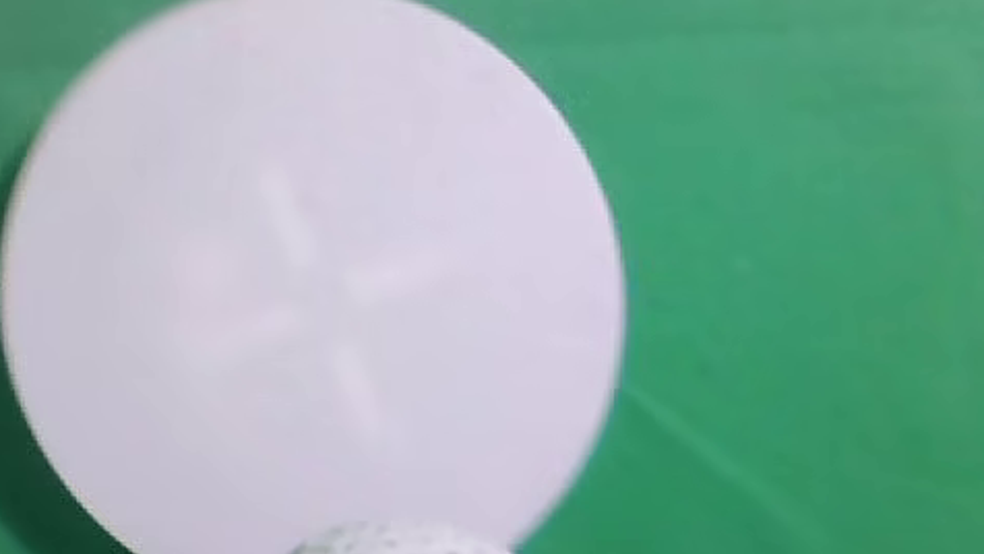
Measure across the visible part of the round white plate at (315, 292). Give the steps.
Physical size ≈ 12.0 cm
Edge pixels: (2, 331), (610, 223)
Apparent size = √((610 - 2)² + (331 - 223)²) = 618 px
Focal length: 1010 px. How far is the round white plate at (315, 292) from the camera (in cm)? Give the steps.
Depth = focal length × physical size / apparent size = 1010 × 12.0 / 618 = 19.6 cm
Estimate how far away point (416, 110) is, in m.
0.198
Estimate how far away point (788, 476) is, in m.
0.201
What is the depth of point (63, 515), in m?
0.209
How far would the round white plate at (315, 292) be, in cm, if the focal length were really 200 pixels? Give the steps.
Depth = focal length × physical size / apparent size = 200 × 12.0 / 618 = 3.9 cm
